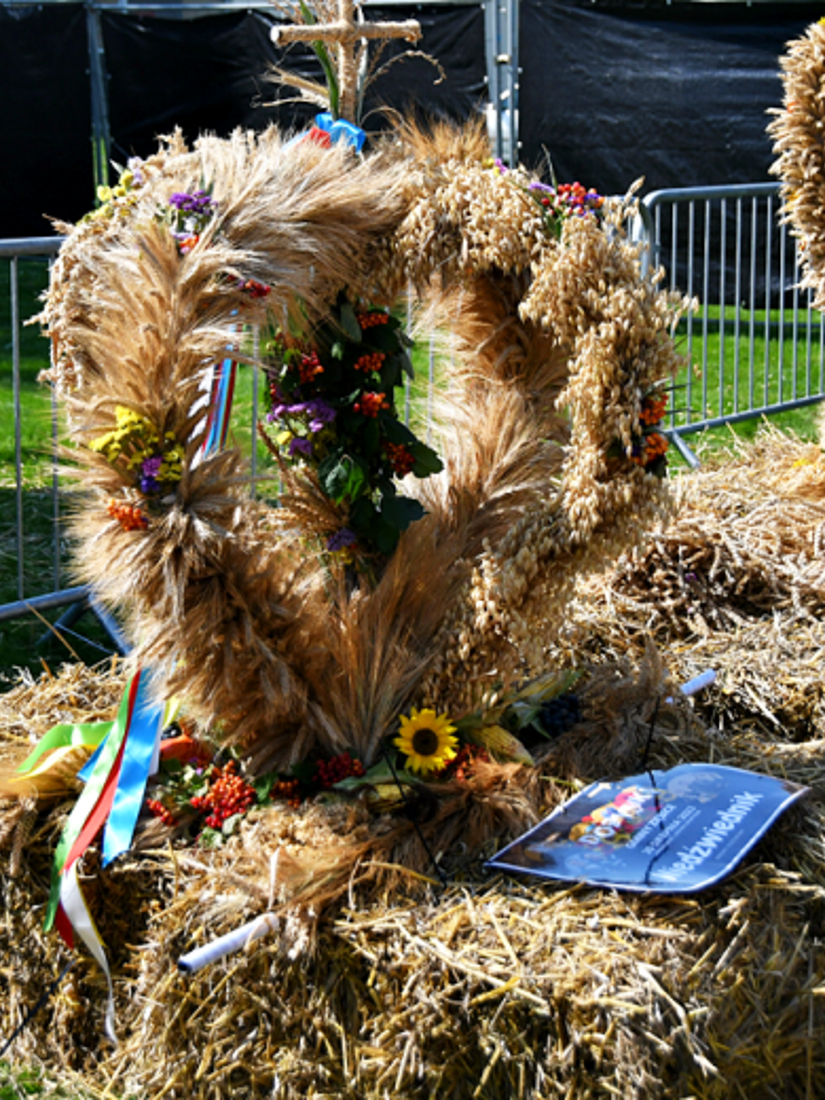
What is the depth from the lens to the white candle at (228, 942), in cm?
253.3
